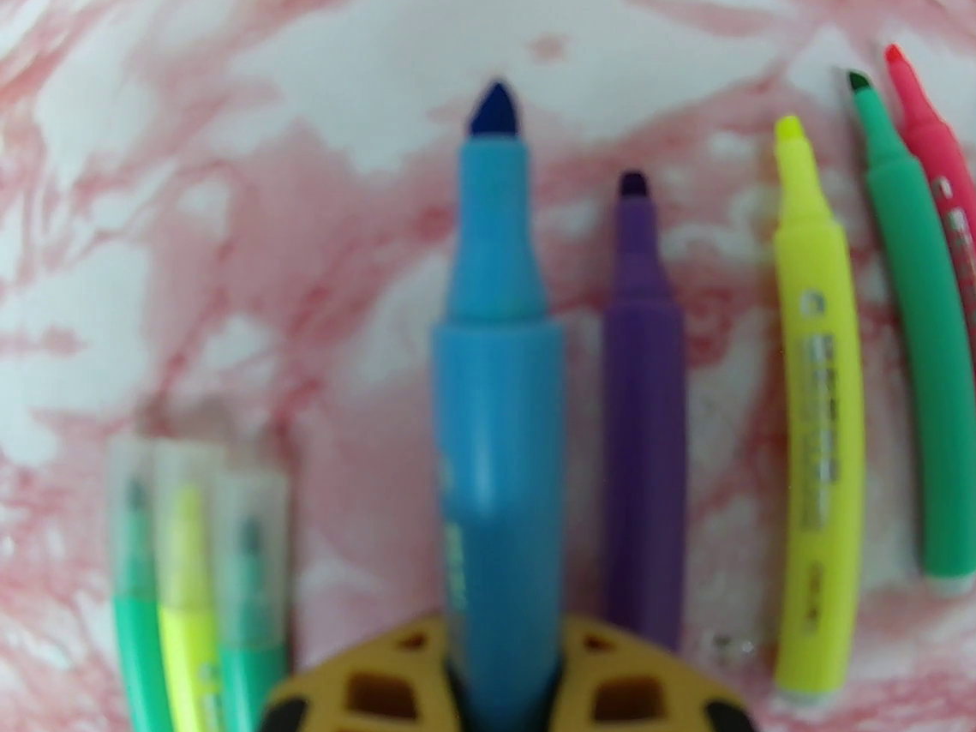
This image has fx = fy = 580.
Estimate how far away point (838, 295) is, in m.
0.092
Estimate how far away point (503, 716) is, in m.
0.062
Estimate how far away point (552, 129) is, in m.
0.111
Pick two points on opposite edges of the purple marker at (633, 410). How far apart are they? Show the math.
Real span ≈ 1.5 cm
Edges: (603, 410), (687, 411)
Span in pixels = sqrt((687 - 603)^2 + (411 - 410)^2) = 84 px
